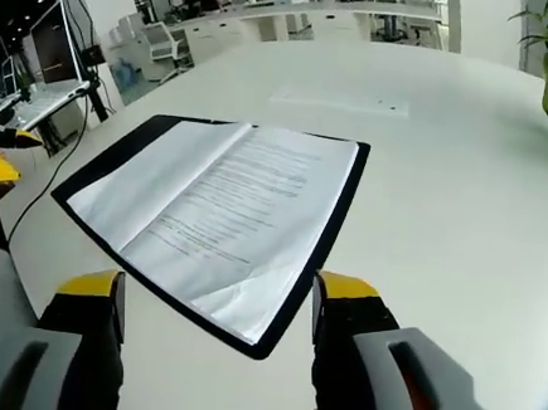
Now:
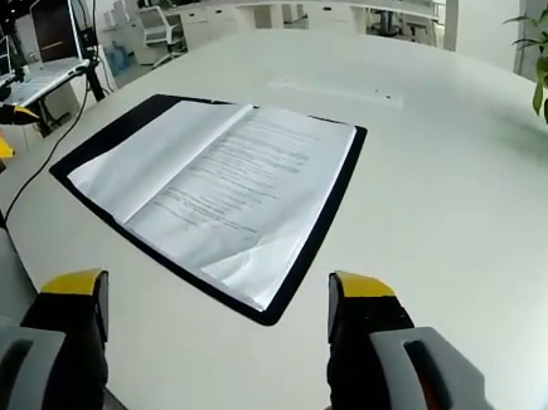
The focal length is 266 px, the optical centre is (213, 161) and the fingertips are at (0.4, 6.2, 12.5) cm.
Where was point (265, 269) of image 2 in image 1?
[256, 303]
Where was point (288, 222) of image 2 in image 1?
[284, 251]
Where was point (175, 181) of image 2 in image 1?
[170, 208]
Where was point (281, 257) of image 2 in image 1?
[274, 289]
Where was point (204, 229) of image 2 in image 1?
[197, 259]
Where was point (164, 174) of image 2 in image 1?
[160, 200]
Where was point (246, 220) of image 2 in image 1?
[240, 250]
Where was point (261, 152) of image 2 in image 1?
[258, 176]
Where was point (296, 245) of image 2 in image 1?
[291, 277]
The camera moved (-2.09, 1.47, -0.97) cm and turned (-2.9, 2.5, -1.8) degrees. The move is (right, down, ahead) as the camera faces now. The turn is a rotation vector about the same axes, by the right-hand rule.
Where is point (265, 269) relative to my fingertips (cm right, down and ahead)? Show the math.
Match in image 1: (256, 303)
Lens distortion: noticeable, but triangulation still works here
Without the rotation = (256, 303) rotated by (2.9, -2.5, 1.8) degrees = (239, 286)
Parallax in x = 239 - 265 = -26 px
Pixels from centre = 239 - 213 = 26 px
Depth = (focal length * move right - pixels from centre * move ahead) / parallax = (266 * (-2.09) - 26 * (-0.97)) / (-26) = (-555.94 - (-25.22)) / (-26) = -530.72 / (-26) = 20.4 cm
Right of the camera: about 4.3 cm
Down from the camera: about 8.9 cm
From the fingertips = (right, down, depth) - fingertips = (4.3, 8.9, 20.4) - (0.4, 6.2, 12.5) = (3.9, 2.7, 7.9) cm
Between the fingers? no
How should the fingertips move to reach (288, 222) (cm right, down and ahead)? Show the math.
Match in image 1: (284, 251)
Lens distortion: small
Without the rotation = (284, 251) rotated by (2.9, -2.5, 1.8) degrees = (268, 237)
Parallax in x = 268 - 288 = -20 px
Pixels from centre = 268 - 213 = 55 px
Depth = (focal length * move right - pixels from centre * move ahead) / parallax = (266 * (-2.09) - 55 * (-0.97)) / (-20) = (-555.94 - (-53.35)) / (-20) = -502.59 / (-20) = 25.1 cm
Right of the camera: about 7.4 cm
Down from the camera: about 6.0 cm
From the fingertips = (right, down, depth) - fingertips = (7.4, 6.0, 25.1) - (0.4, 6.2, 12.5) = (7.0, -0.2, 12.6) cm
Between the fingers? no
